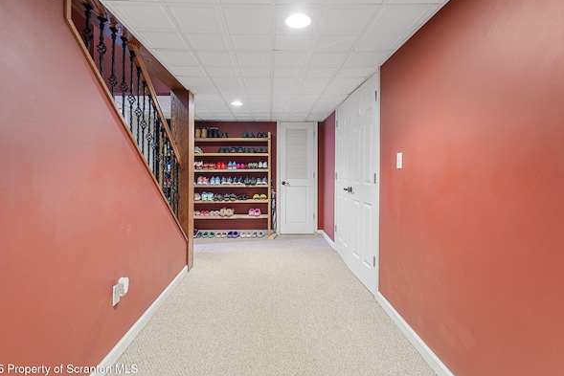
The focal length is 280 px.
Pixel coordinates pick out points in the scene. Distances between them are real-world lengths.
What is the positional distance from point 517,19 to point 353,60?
51.9 inches

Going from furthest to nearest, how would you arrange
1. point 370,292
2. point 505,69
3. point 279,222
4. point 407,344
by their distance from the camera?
point 279,222 > point 370,292 > point 407,344 > point 505,69

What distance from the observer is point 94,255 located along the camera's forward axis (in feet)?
5.00

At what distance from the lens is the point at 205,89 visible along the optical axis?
3.14 meters

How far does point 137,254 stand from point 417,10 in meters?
2.43

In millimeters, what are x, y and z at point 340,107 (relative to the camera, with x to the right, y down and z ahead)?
(812, -1129, 3904)

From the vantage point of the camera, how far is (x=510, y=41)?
116 centimetres

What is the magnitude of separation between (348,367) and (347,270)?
1.78 meters

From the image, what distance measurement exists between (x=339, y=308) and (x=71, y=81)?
2.46m

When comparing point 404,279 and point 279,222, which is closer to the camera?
point 404,279

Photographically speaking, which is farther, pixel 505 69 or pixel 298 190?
pixel 298 190

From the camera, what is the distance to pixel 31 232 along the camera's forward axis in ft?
3.61

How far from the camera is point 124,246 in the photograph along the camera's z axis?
1.85 metres

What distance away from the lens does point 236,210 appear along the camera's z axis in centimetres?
532

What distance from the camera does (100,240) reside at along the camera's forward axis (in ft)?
5.18

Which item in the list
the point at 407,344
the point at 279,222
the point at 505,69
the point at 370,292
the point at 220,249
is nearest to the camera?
the point at 505,69

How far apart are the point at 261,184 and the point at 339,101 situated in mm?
2112

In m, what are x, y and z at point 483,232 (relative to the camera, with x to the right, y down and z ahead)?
(0.93, 0.21, 1.33)

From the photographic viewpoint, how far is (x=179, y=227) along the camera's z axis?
3.02m

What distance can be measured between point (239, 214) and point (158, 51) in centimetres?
349

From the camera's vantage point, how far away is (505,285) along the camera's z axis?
121cm

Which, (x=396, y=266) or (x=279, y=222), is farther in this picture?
(x=279, y=222)

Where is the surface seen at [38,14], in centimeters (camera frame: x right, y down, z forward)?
(-102, -73, 113)
